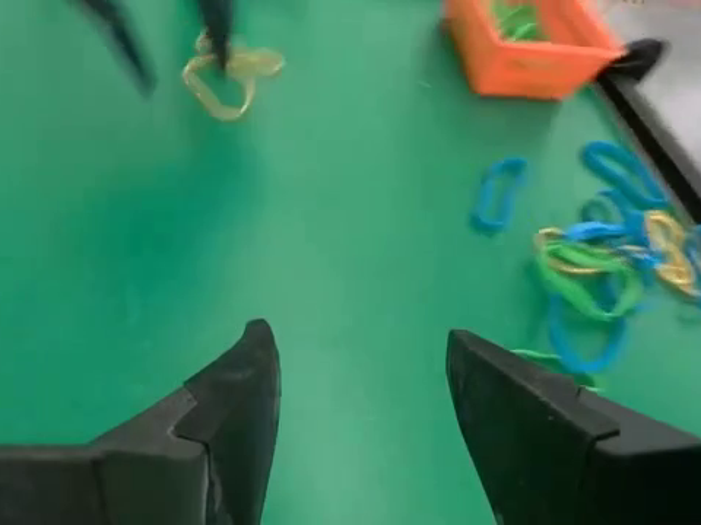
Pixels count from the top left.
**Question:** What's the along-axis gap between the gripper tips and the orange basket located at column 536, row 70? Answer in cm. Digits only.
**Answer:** 32.1

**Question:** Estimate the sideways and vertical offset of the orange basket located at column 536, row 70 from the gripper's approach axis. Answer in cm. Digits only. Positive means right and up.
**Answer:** 16.2, 6.8

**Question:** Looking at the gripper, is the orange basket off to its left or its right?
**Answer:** right

